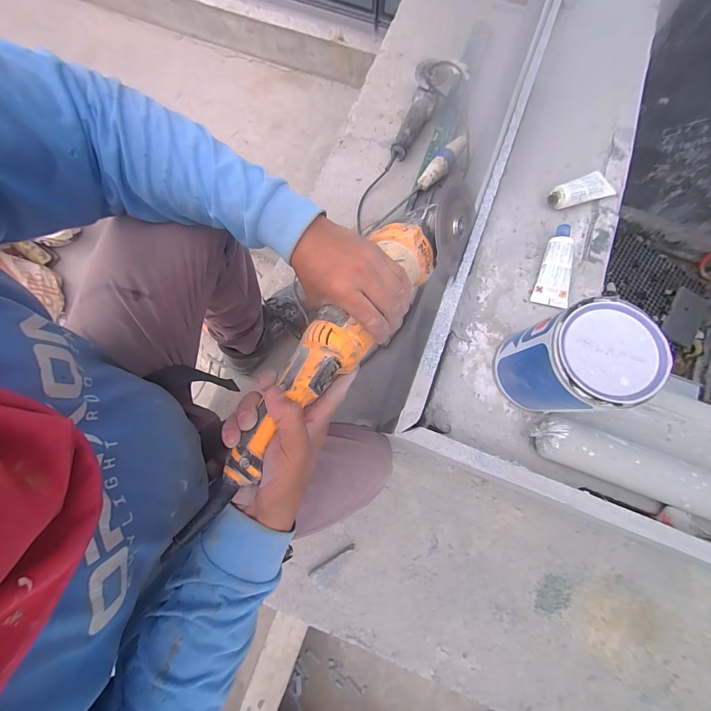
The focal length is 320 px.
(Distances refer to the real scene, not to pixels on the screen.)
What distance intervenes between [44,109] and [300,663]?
5.998ft

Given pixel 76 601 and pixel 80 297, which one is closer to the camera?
pixel 76 601

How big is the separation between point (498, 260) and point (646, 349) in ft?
0.69

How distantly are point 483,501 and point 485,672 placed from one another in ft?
1.11

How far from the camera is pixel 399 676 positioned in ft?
4.38

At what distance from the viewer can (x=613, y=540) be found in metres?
0.73

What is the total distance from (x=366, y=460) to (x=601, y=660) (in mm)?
710

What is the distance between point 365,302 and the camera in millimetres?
292

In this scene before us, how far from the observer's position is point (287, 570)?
70.7 centimetres

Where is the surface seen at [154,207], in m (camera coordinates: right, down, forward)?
(-0.201, -0.148, 0.319)

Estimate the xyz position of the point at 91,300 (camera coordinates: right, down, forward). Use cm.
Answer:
(-31.7, -6.6, 38.4)

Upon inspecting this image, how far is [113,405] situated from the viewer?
26.8 cm

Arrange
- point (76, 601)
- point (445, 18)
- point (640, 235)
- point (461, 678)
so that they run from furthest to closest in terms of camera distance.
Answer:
point (640, 235) > point (445, 18) > point (461, 678) > point (76, 601)

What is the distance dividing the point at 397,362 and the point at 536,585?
587 mm

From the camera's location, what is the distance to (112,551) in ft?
0.70

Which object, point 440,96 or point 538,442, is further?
point 440,96

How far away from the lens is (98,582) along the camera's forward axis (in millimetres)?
199

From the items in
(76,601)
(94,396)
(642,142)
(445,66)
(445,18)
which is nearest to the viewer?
(76,601)

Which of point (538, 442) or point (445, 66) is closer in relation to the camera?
point (538, 442)

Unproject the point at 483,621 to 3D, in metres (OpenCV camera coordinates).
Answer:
(0.282, 0.586, 0.704)

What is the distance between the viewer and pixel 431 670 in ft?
2.21

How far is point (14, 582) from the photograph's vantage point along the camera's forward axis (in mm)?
144

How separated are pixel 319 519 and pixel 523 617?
0.56 m
